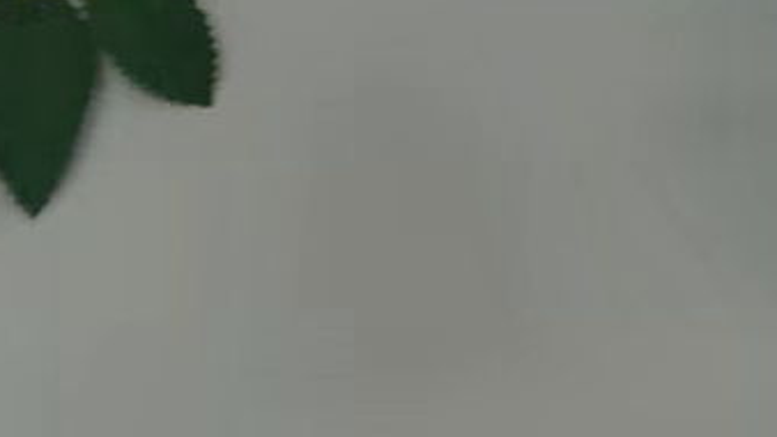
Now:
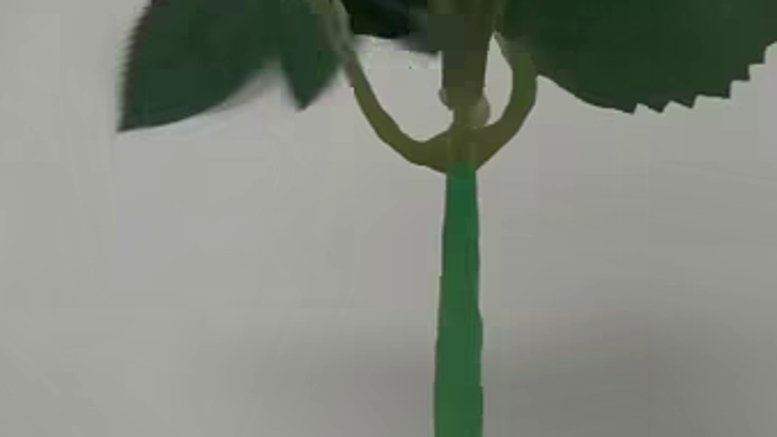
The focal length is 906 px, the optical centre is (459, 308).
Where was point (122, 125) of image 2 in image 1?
out of view
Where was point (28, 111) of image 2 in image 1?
out of view
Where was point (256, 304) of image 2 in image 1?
out of view
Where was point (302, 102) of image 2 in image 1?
[32, 204]
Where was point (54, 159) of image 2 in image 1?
out of view
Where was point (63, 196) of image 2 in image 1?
out of view
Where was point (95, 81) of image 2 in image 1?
out of view
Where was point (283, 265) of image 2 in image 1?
out of view
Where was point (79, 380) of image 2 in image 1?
out of view
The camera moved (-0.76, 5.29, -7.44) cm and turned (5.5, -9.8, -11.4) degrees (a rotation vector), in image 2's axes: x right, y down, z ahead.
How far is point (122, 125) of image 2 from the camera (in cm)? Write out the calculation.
In image 1: out of view, so can't triangulate
Estimated depth ≈ 31.9 cm
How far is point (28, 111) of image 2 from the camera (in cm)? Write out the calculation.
In image 1: out of view, so can't triangulate
Estimated depth ≈ 31.9 cm
